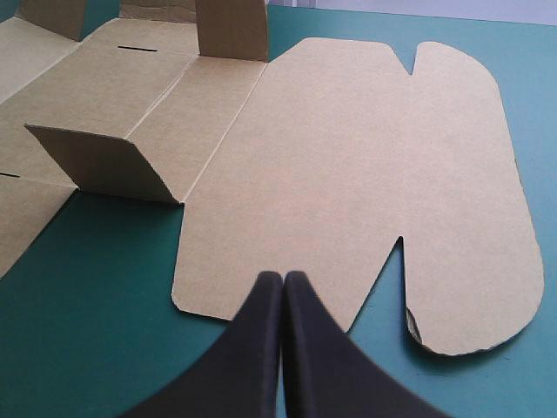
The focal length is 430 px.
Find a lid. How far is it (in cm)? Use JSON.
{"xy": [348, 165], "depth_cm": 40.8}
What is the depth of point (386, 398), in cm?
6.4
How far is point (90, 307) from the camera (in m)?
0.29
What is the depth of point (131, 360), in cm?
26.6
